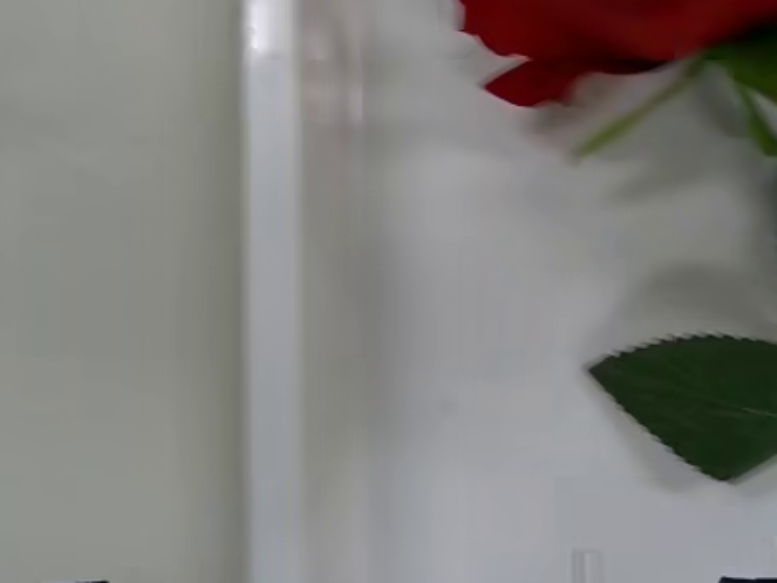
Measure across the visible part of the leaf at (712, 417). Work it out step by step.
Actual span ≈ 3.2 cm
Opposite edges: (708, 475), (719, 335)
Span in pixels = √((719 - 708)² + (475 - 335)²) = 140 px
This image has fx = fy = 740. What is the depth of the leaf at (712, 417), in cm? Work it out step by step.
Distance from the camera = focal length · actual span / span in pixels = 740 · 3.2 / 140 = 16.9 cm
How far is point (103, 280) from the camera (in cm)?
20.1
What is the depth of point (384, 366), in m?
0.182
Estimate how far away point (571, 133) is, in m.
0.177
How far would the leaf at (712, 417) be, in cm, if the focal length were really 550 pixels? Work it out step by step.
Distance from the camera = focal length · actual span / span in pixels = 550 · 3.2 / 140 = 12.6 cm
